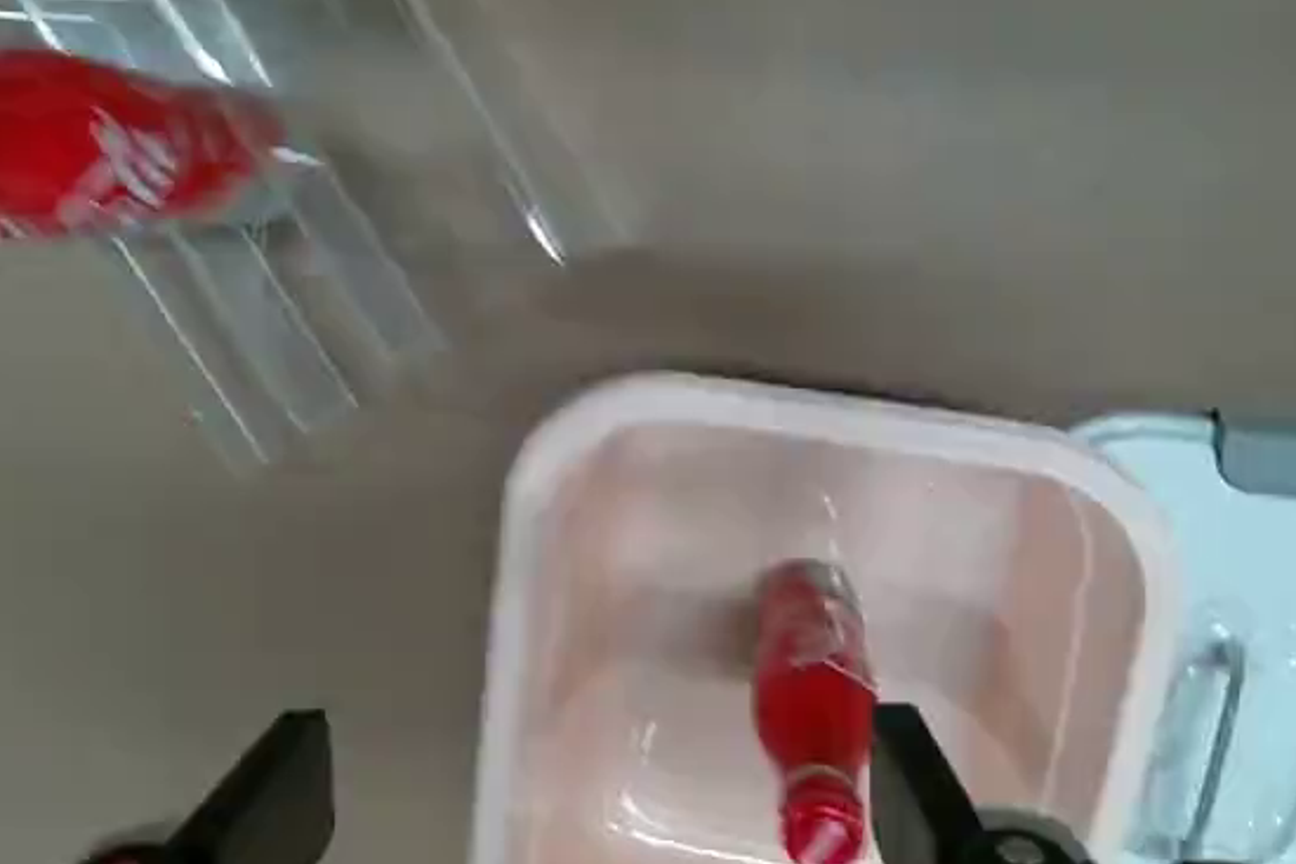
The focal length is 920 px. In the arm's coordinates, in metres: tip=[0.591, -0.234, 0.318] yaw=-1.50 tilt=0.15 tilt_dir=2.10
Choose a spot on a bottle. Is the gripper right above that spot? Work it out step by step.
Bottle: pixel (24, 142)
Where the gripper would land: (724, 392)
Offset right in the picture ≈ -0.172 m
Offset up in the picture ≈ 0.104 m
Picture right, in the arm's axes = (cos(yaw), sin(yaw)) = (cos(-1.50), sin(-1.50)) = (0.071, -0.997)
Picture up, in the arm's axes = (-sin(yaw), cos(yaw)) = (0.997, 0.071)
Move = offset right × picture right + offset up × picture up = -0.172 × (0.071, -0.997) + 0.104 × (0.997, 0.071) = (0.091, 0.179) m
Target = tip + move = (0.591, -0.234) + (0.091, 0.179) = (0.682, -0.055) m
Distance to move = √(0.091² + 0.179²) = 0.201 m
Lined up (within 0.02 m)? 0.201 ≥ 0.02, so no
